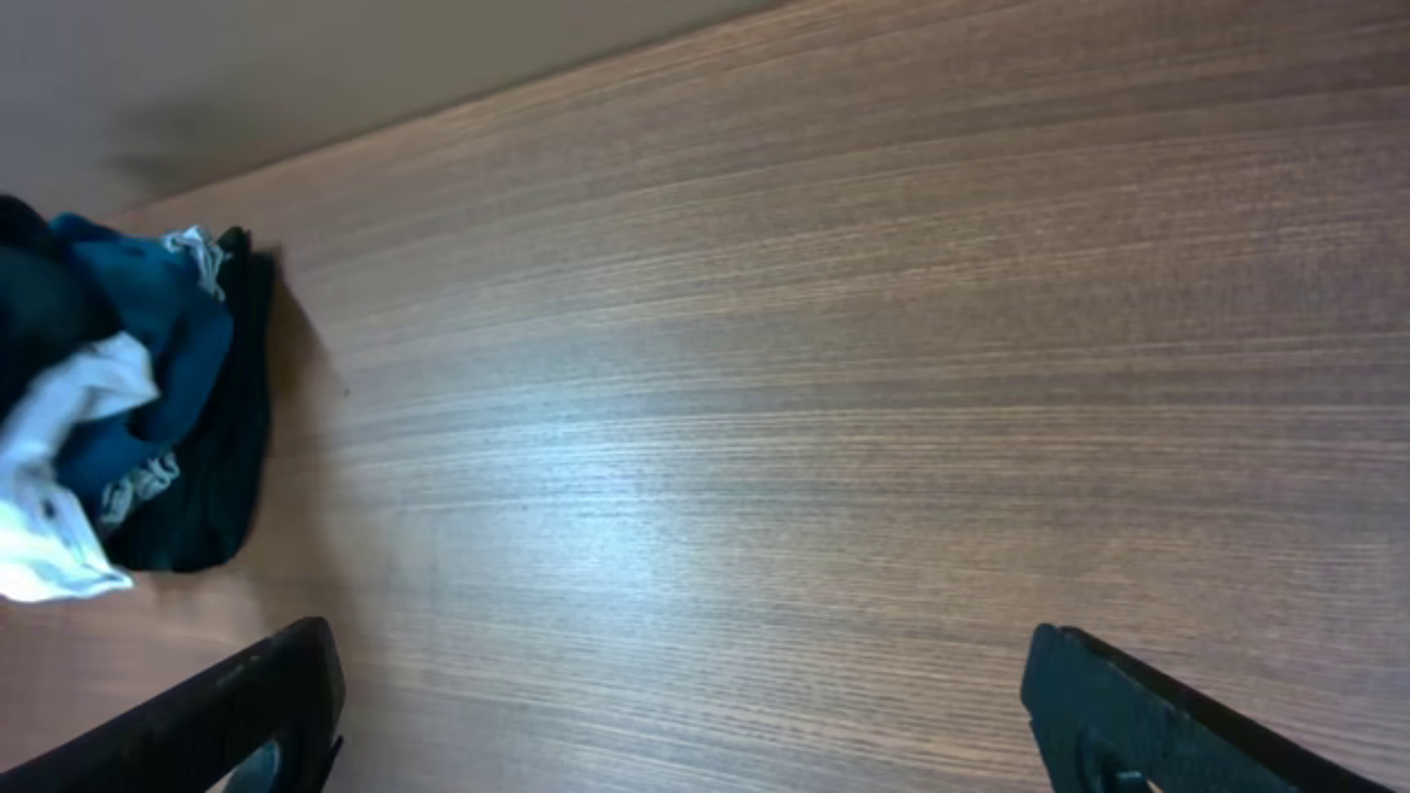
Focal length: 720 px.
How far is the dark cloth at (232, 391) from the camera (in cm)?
51.6
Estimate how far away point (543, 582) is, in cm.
39.1
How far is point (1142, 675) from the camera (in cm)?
7.5
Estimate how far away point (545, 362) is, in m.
0.421
